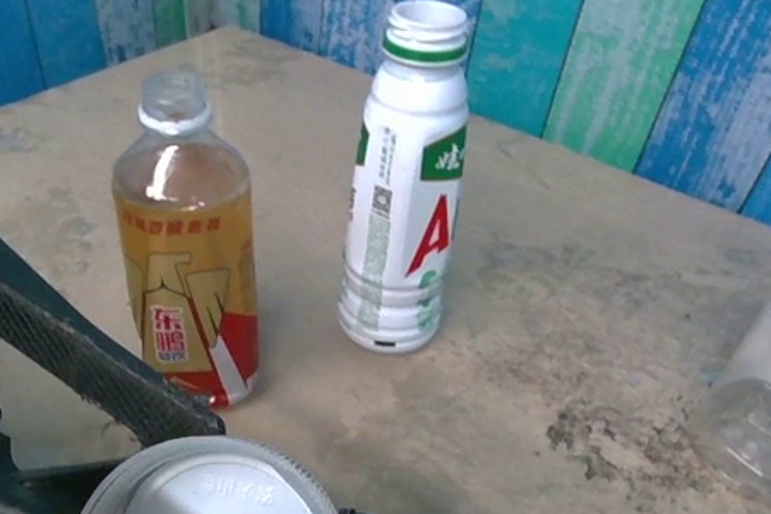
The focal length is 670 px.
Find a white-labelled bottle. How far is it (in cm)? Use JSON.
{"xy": [405, 194], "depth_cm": 34.2}
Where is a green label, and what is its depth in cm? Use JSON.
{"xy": [442, 156], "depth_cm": 33.3}
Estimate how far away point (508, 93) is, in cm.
66.2
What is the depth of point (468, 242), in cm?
51.6
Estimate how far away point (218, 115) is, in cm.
65.0
